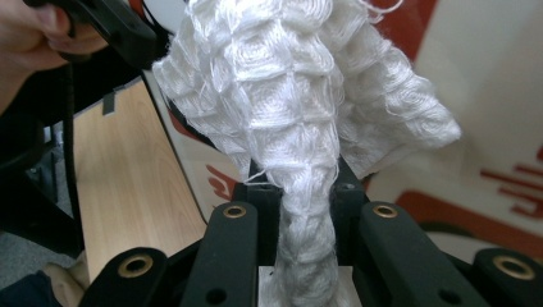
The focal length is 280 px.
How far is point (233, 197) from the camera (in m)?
0.08
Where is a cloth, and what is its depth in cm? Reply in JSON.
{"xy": [282, 82], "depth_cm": 7.1}
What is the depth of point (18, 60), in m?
0.22
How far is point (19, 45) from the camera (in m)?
0.21
